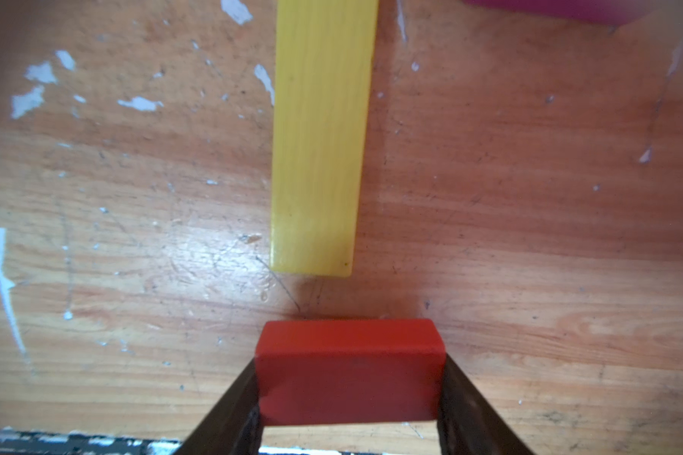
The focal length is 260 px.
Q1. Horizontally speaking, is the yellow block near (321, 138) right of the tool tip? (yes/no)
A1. no

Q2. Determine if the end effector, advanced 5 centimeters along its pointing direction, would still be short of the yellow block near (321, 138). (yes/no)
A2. no

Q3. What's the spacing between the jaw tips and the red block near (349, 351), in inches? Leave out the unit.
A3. 0.9

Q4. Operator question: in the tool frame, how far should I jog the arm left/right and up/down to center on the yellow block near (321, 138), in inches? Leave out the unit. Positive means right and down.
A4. -0.4, -2.9

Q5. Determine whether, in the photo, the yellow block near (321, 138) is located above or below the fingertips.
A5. above

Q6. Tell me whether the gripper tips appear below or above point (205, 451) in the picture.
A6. above

